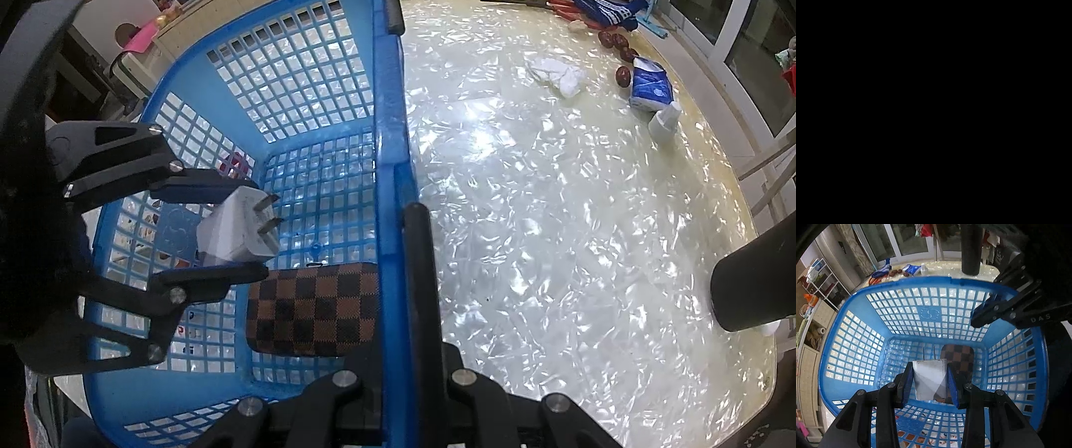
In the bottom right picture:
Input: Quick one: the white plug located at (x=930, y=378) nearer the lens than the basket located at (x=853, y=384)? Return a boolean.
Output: True
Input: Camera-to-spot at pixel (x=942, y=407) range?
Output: ~6.3 inches
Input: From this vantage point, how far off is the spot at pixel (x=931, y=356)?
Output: ~8.1 inches
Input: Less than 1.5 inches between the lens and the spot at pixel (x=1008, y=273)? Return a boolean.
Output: False
